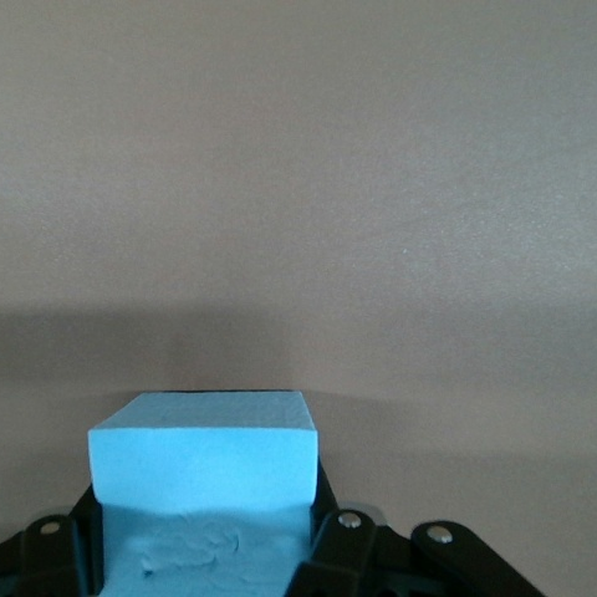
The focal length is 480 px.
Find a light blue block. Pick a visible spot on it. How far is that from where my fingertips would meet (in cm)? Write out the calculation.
Where the fingertips would meet: at (213, 475), depth ≈ 16.4 cm
Light blue block: at (205, 478), depth ≈ 12.1 cm
Forward = object depth - fingertip depth = 12.1 - 16.4 = -4.3 cm
Right of the fingertips ≈ 0.1 cm
Down from the fingertips ≈ -1.5 cm
Total distance = √(forward² + right² + down²) = √((-4.3)² + 0.1² + (-1.5)²) = 4.6 cm
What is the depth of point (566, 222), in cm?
17.4
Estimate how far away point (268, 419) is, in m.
0.13
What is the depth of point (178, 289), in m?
0.19
